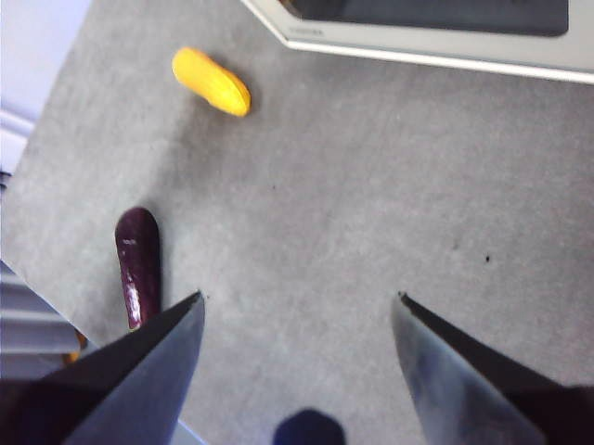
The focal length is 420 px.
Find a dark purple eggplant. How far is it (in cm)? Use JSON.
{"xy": [137, 264], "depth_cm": 45.7}
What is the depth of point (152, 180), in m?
0.529
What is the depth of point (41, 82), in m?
1.262
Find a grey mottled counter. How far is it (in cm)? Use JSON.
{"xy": [372, 204], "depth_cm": 36.7}
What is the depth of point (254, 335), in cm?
39.9
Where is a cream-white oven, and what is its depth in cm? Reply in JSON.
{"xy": [417, 42], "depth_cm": 32.8}
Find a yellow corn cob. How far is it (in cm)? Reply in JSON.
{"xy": [212, 82], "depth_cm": 46.0}
